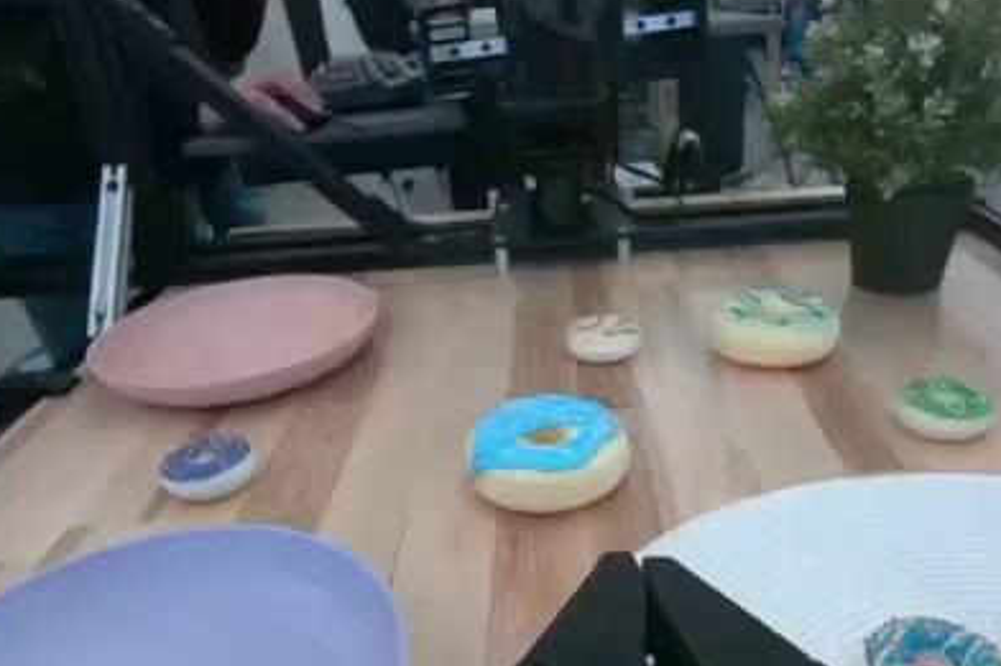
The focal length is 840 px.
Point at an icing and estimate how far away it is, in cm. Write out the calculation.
Position in the image: (509, 450)
Opposite edges: (472, 434), (615, 430)
Size in pixels = √((615 − 472)² + (434 − 430)²) = 143 px
Physical size ≈ 7.2 cm
Depth = focal length × physical size ÷ size in pixels = 840 × 7.2 ÷ 143 = 42.3 cm
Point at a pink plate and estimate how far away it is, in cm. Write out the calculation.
Position in the image: (241, 338)
Opposite edges: (87, 365), (375, 320)
Size in pixels = √((375 − 87)² + (365 − 320)²) = 291 px
Physical size ≈ 19.3 cm
Depth = focal length × physical size ÷ size in pixels = 840 × 19.3 ÷ 291 = 55.7 cm
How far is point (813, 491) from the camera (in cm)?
40.5
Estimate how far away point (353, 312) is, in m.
0.61
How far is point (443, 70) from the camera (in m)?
0.55
